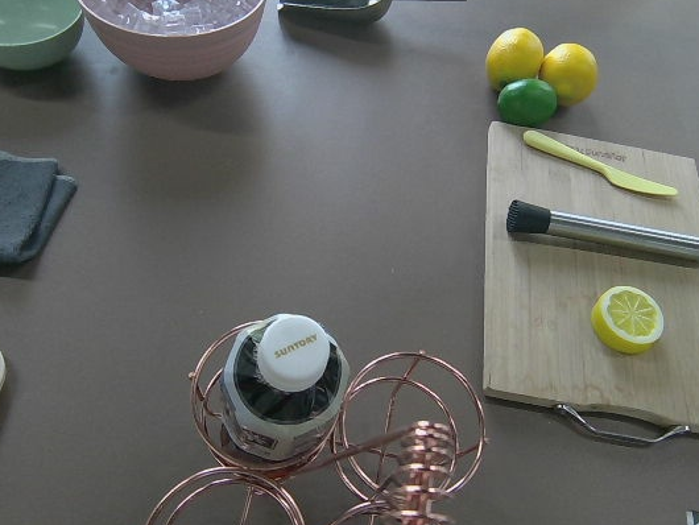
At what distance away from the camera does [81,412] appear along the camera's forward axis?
474 millimetres

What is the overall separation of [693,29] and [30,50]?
0.857 m

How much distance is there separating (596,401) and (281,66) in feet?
1.635

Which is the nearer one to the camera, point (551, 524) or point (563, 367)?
point (551, 524)

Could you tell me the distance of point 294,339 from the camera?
31.7 cm

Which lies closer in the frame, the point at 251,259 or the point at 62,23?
the point at 251,259

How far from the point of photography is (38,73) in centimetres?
67.3

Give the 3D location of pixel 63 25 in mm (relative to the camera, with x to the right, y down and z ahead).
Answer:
(-322, -267, 699)

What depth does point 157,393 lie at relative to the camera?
0.489 metres

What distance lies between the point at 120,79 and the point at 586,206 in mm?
521

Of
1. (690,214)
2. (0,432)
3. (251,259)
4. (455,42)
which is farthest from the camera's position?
(455,42)

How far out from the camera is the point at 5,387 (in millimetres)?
479

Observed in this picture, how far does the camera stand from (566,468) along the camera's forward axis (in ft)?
1.604

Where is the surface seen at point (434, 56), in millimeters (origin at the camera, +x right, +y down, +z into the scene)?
(106, -258, 768)

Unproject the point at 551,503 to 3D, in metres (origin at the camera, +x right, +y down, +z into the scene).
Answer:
(0.157, 0.187, 0.472)

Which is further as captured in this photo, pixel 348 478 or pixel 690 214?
pixel 690 214

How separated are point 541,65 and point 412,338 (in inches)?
15.13

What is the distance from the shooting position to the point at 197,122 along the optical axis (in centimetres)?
66.0

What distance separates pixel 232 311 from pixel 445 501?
0.235 m

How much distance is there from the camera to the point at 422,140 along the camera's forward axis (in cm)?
68.1

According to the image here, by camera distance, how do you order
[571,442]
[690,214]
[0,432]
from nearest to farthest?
[0,432] < [571,442] < [690,214]

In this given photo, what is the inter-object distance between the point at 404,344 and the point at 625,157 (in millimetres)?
356

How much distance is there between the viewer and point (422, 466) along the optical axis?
32.2cm
